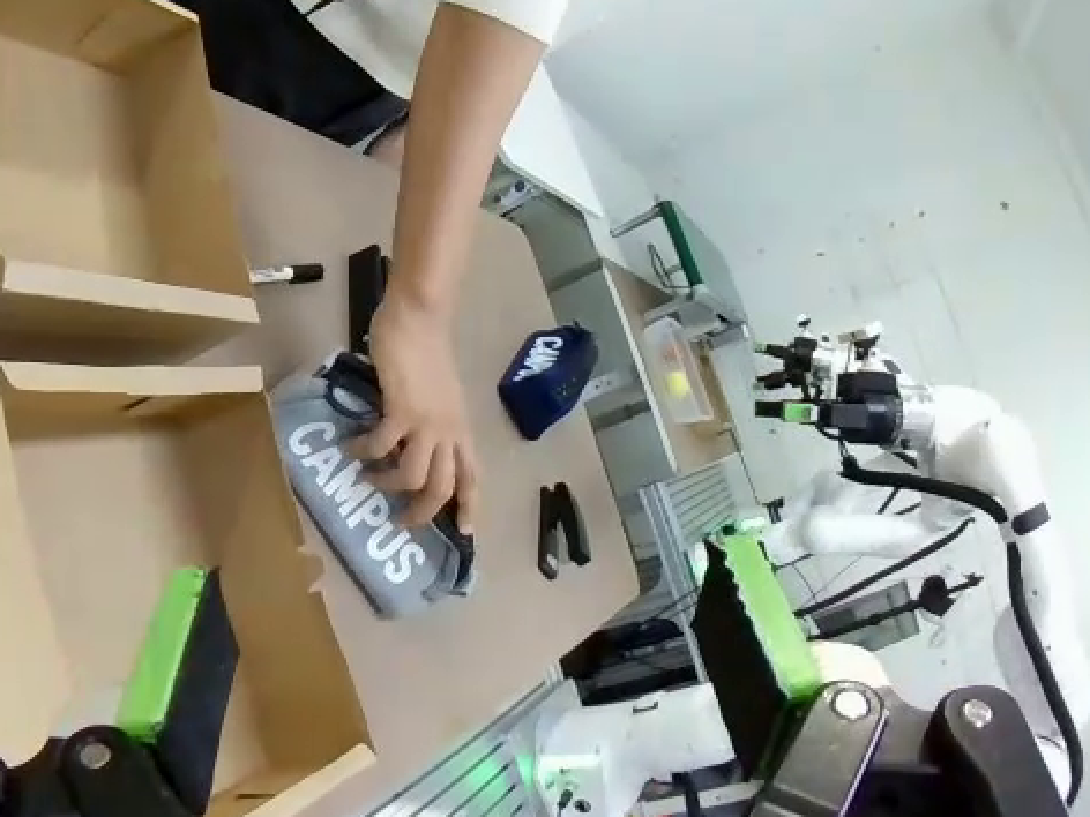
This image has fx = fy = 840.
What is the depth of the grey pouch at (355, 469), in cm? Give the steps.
Real span ≈ 21.0 cm
Endpoints: (302, 377), (431, 601)
Span in the image = √((431 − 302)² + (601 − 377)²) = 258 px
Depth = focal length × real span ÷ span in the image = 840 × 21.0 ÷ 258 = 68.4 cm
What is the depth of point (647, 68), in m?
3.348
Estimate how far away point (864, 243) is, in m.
3.346
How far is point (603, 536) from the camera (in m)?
1.120
